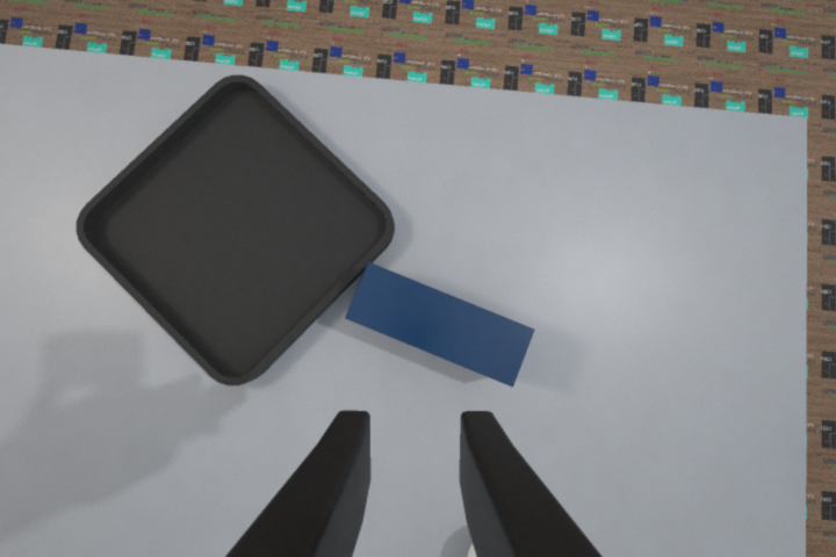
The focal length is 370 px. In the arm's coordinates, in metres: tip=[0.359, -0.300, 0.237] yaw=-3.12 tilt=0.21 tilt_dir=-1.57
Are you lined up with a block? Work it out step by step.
Block: pixel (440, 324)
Going straight down, the gripper lands at: (414, 349)
Error right in the image ≈ 0.022 m
Error up in the image ≈ 0.028 m
Image right, in the arm's axes = (cos(yaw), sin(yaw)) = (cos(-3.12), sin(-3.12)) = (-1.000, -0.022)
Image up, in the arm's axes = (-sin(yaw), cos(yaw)) = (0.022, -1.000)
Move = error right × image right + error up × image up = 0.022 × (-1.000, -0.022) + 0.028 × (0.022, -1.000) = (-0.021, -0.028) m
New position = tip + move = (0.359, -0.300) + (-0.021, -0.028) = (0.338, -0.328) m
Length of the move = √((-0.021)² + (-0.028)²) = 0.035 m
Lined up (within 0.02 m)? 0.035 ≥ 0.02, so no
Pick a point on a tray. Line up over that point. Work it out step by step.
Tray: pixel (236, 230)
Going straight down, the gripper lands at: (414, 349)
Error right in the image ≈ -0.180 m
Error up in the image ≈ 0.118 m
Image right, in the arm's axes = (cos(yaw), sin(yaw)) = (cos(-3.12), sin(-3.12)) = (-1.000, -0.022)
Image up, in the arm's axes = (-sin(yaw), cos(yaw)) = (0.022, -1.000)
Move = error right × image right + error up × image up = -0.180 × (-1.000, -0.022) + 0.118 × (0.022, -1.000) = (0.183, -0.114) m
New position = tip + move = (0.359, -0.300) + (0.183, -0.114) = (0.542, -0.414) m
Length of the move = √(0.183² + (-0.114)²) = 0.216 m
Lined up already (within 0.02 m)? 0.216 ≥ 0.02, so no
